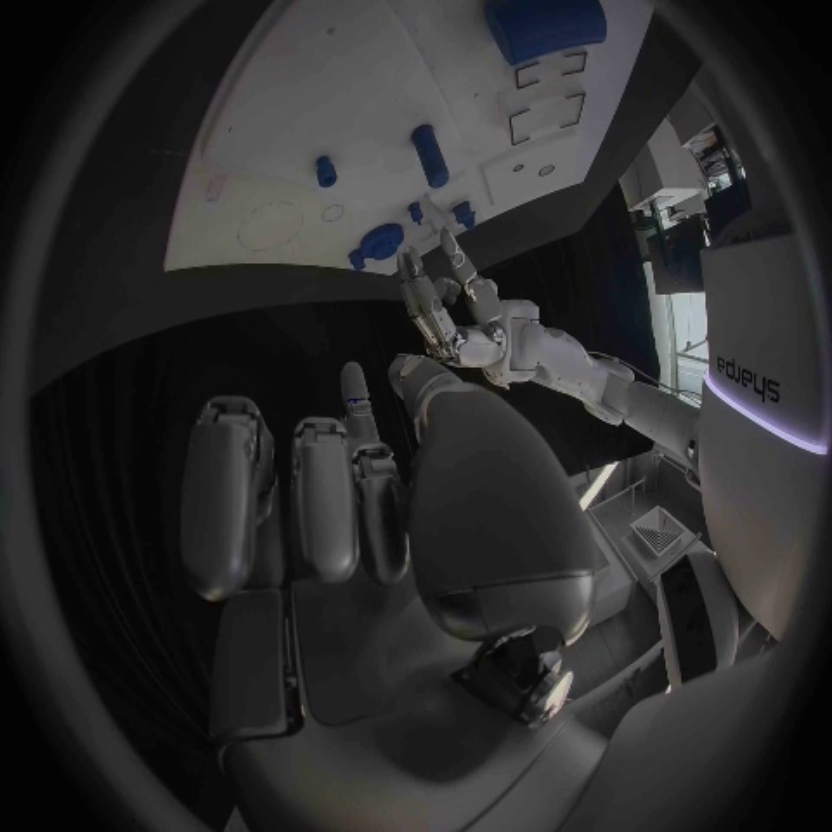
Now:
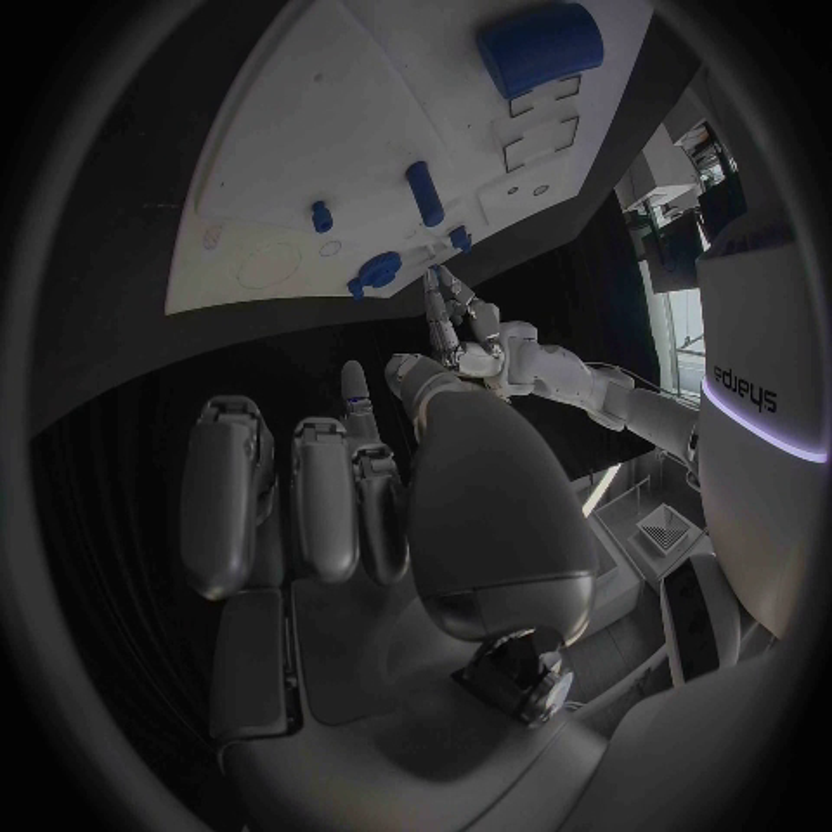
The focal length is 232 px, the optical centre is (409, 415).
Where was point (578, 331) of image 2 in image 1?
[579, 326]
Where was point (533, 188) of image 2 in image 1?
[538, 167]
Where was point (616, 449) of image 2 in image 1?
[612, 448]
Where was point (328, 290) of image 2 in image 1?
[329, 260]
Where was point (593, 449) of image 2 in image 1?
[590, 447]
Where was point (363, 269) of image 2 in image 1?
[365, 240]
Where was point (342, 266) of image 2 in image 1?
[344, 234]
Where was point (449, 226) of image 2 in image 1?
[454, 200]
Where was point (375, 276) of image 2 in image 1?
[377, 247]
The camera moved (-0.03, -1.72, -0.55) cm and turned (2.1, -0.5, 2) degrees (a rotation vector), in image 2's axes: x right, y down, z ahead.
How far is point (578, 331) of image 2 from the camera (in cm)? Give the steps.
Match in image 1: (579, 326)
Lens distortion: too large to triangulate
Estimated depth ≈ 108.2 cm
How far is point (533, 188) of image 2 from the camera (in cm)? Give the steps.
Match in image 1: (538, 167)
Lens distortion: too large to triangulate
Estimated depth ≈ 20.5 cm
